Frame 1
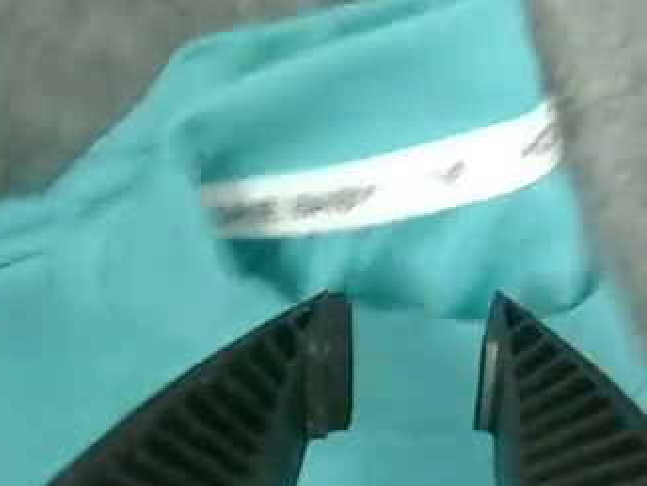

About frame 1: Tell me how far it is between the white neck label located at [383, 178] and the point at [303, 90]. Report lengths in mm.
18 millimeters
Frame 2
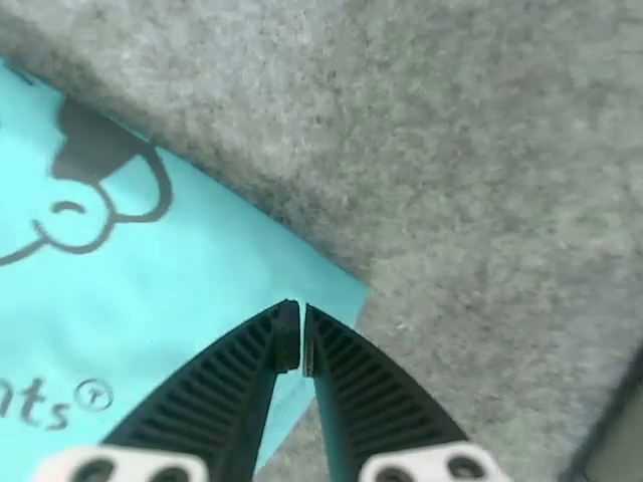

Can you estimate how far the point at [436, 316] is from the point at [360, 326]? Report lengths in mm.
27 millimeters
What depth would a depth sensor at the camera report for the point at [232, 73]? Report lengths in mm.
134 millimeters
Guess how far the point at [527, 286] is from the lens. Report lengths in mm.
154 millimeters
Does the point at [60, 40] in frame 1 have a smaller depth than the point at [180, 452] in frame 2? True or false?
False
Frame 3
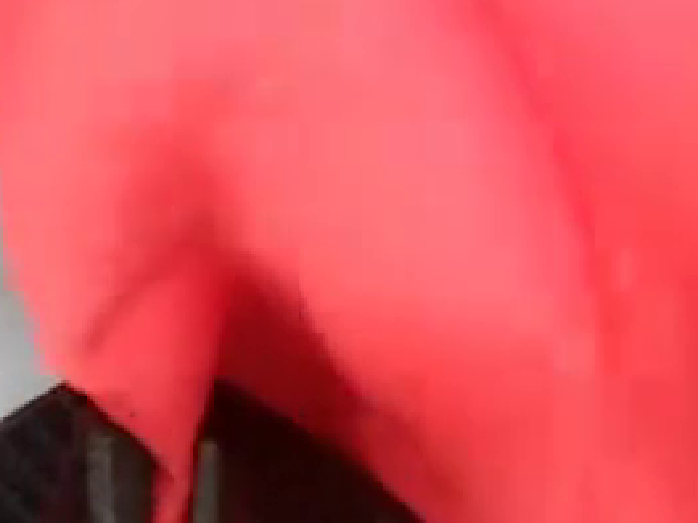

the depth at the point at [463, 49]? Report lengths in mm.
98 millimeters
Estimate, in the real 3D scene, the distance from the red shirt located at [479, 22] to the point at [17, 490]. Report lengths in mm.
59 millimeters
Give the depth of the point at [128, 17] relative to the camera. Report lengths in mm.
99 millimeters
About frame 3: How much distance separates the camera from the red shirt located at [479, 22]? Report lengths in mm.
97 millimeters
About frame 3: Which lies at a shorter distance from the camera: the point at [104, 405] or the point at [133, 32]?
The point at [133, 32]
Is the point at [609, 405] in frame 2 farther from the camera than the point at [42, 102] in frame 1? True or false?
True
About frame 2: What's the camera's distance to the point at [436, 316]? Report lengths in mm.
158 millimeters
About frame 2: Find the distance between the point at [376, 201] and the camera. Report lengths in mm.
146 millimeters
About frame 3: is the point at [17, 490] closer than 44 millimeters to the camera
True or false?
False
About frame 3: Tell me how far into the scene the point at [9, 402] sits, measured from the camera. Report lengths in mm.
137 millimeters
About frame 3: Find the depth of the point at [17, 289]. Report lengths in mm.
122 millimeters
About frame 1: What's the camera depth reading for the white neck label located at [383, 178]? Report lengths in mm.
134 millimeters
